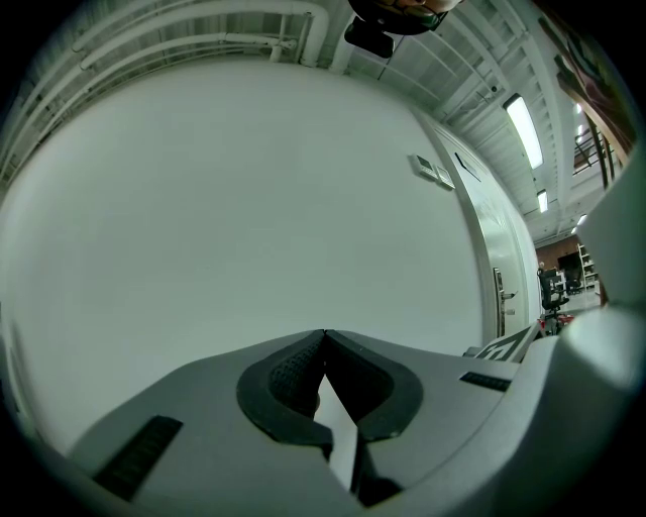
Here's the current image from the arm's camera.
Input: What's the as-the-crow-flies distance from the point at (x=325, y=235) to the point at (x=435, y=236) (mm)?
Output: 291
Input: Can you tell how far the point at (x=368, y=132) is from the camera (mm)?
Output: 377
Input: Estimate the real-world distance between the point at (x=331, y=156) and the point at (x=368, y=132). (Unit: mm)
Output: 211
Input: camera to the point at (x=331, y=156) longer than camera to the point at (x=325, y=235)? Answer yes or no.
Output: yes
